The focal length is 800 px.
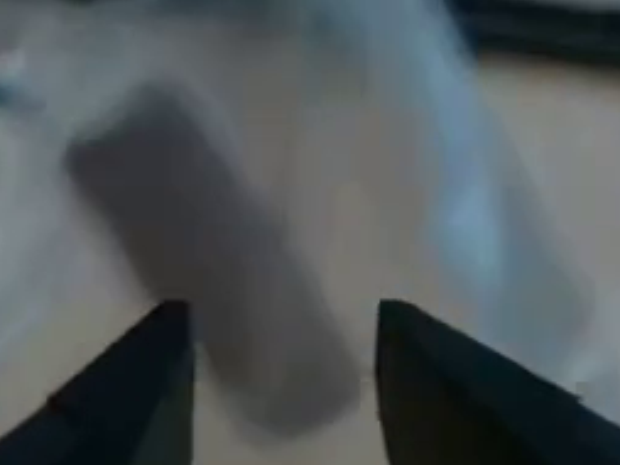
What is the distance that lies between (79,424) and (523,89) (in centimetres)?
57.5

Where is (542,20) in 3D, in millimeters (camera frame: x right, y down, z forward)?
(183, -169, 650)

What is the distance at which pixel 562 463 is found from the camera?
0.065 metres

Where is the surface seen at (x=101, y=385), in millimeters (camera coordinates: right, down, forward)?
(-20, 15, 76)

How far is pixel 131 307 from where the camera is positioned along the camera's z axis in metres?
0.380

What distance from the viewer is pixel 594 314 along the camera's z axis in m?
0.474

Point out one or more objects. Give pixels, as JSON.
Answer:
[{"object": "roll", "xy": [204, 245]}]

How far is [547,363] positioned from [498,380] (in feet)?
1.241

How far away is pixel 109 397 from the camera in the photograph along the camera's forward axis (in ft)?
0.242

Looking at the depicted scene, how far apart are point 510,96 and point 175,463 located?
546 millimetres

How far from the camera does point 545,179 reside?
1.775 ft

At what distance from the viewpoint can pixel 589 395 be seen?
0.435 m

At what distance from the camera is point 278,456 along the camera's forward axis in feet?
1.171

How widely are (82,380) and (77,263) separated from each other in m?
0.323

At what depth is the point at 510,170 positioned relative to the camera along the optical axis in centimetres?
53.8

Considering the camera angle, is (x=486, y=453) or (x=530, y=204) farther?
(x=530, y=204)
